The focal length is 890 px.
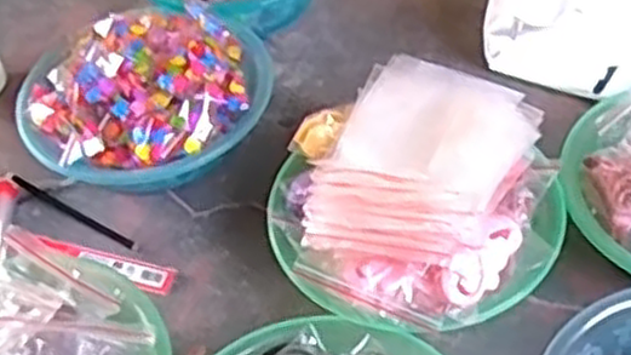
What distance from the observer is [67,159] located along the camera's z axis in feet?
2.635

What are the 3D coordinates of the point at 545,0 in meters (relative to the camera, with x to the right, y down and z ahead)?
(0.218, -0.167, 0.829)

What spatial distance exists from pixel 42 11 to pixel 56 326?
53.3cm

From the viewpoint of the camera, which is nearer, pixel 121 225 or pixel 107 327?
pixel 107 327

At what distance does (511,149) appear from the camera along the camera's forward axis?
697 millimetres

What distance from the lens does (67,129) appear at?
81.9 centimetres

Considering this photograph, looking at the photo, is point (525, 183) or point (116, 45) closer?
point (525, 183)

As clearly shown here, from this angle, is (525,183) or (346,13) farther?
(346,13)

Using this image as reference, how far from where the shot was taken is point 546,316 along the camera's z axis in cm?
73.8

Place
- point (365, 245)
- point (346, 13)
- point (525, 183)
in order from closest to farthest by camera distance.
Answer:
point (365, 245) < point (525, 183) < point (346, 13)

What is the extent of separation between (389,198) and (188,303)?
237 mm

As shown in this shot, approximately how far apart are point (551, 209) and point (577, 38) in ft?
0.763

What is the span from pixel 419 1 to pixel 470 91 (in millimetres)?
314

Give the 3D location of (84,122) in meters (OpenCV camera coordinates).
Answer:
(-0.209, -0.050, 0.816)

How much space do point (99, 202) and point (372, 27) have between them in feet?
1.202

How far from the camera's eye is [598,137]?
30.71 inches

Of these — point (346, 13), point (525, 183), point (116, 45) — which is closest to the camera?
point (525, 183)

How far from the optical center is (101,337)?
67.6cm

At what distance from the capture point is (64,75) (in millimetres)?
851

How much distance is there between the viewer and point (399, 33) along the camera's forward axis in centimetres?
100.3

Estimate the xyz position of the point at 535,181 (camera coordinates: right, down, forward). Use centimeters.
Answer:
(18.4, 0.3, 73.3)

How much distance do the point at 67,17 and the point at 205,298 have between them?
47.1cm

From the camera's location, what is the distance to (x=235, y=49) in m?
0.877
